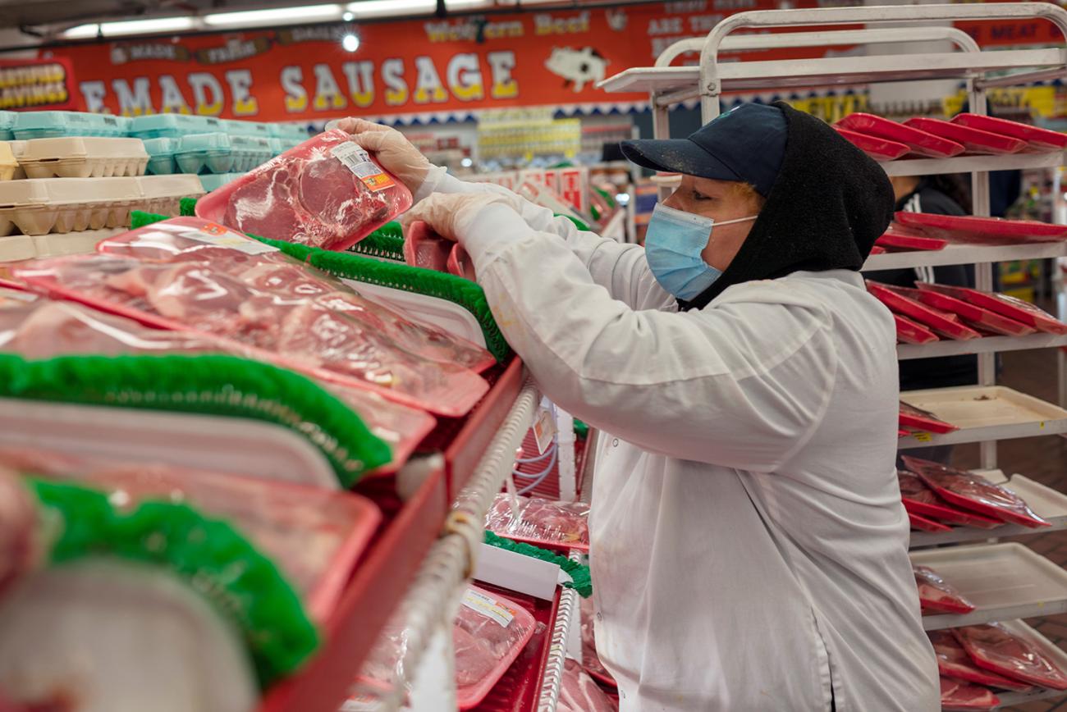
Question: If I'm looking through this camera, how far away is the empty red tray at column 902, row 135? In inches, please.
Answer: 93.0 in.

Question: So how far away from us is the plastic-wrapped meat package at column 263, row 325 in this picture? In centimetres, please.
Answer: 116.1 cm.

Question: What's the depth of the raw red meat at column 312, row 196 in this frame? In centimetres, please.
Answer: 154.4 cm.

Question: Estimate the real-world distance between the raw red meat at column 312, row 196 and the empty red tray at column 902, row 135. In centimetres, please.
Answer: 125.9 cm.

